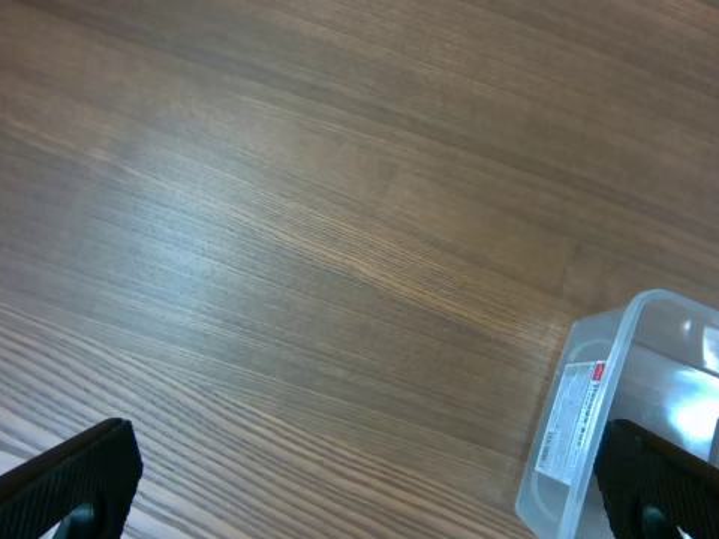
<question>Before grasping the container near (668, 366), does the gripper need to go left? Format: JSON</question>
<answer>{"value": false}</answer>
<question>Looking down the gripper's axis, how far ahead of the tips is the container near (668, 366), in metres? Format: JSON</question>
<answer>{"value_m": 0.252}</answer>
